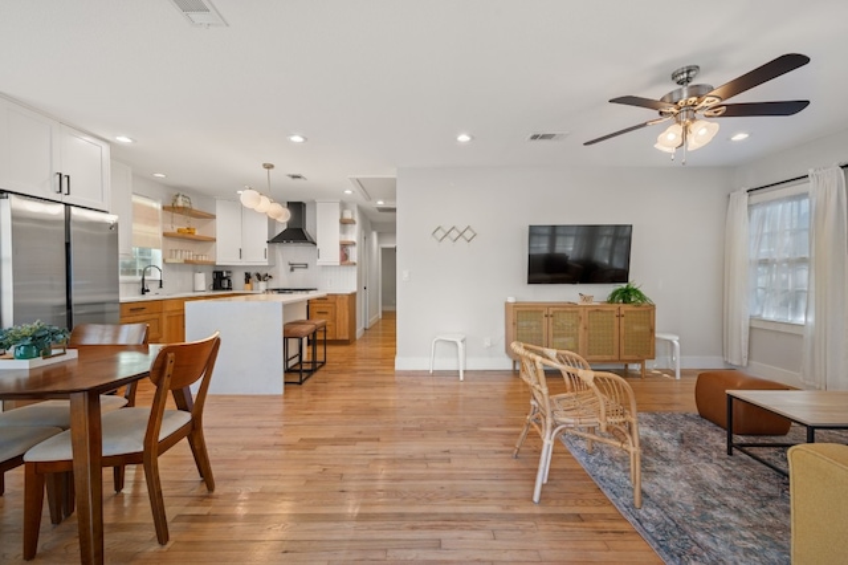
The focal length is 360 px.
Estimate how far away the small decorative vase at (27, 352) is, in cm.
157.7
